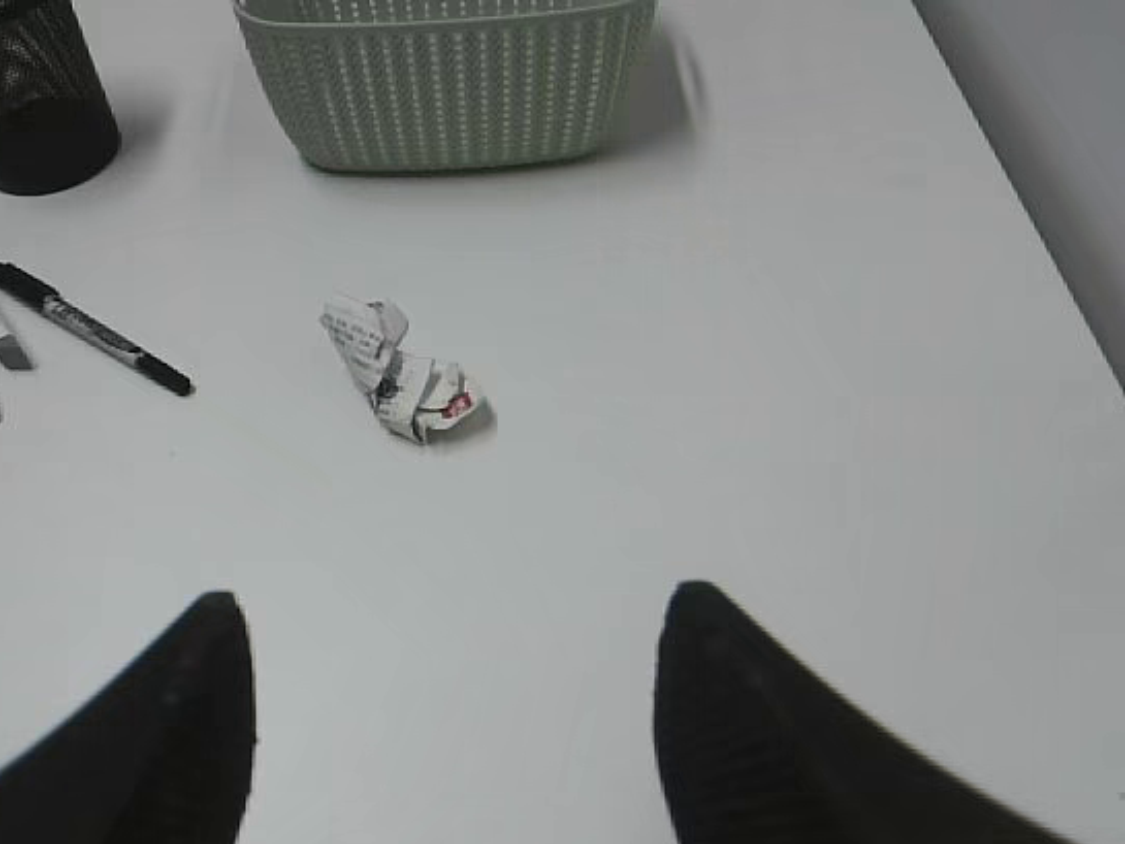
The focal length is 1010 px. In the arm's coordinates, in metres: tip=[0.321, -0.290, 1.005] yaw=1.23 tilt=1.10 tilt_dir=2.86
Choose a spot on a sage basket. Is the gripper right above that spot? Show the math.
Sage basket: at (446, 85)
Going straight down, the gripper lands: below the image
Error right in the image ≈ -0.014 m
Error up in the image ≈ 0.375 m
Image right, in the arm's axes = (cos(yaw), sin(yaw)) = (cos(1.23), sin(1.23)) = (0.334, 0.942)
Image up, in the arm's axes = (-sin(yaw), cos(yaw)) = (-0.942, 0.334)
Move = error right × image right + error up × image up = -0.014 × (0.334, 0.942) + 0.375 × (-0.942, 0.334) = (-0.358, 0.112) m
New position = tip + move = (0.321, -0.290) + (-0.358, 0.112) = (-0.037, -0.178) m
Distance to move = √((-0.358)² + 0.112²) = 0.375 m
Lined up (within 0.02 m)? 0.375 ≥ 0.02, so no
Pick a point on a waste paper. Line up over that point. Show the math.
Waste paper: at (405, 372)
Going straight down, the gripper lands: below the image
Error right in the image ≈ -0.038 m
Error up in the image ≈ 0.237 m
Image right, in the arm's axes = (cos(yaw), sin(yaw)) = (cos(1.23), sin(1.23)) = (0.334, 0.942)
Image up, in the arm's axes = (-sin(yaw), cos(yaw)) = (-0.942, 0.334)
Move = error right × image right + error up × image up = -0.038 × (0.334, 0.942) + 0.237 × (-0.942, 0.334) = (-0.236, 0.043) m
New position = tip + move = (0.321, -0.290) + (-0.236, 0.043) = (0.085, -0.247) m
Distance to move = √((-0.236)² + 0.043²) = 0.240 m
Already lined up (within 0.02 m)? 0.240 ≥ 0.02, so no
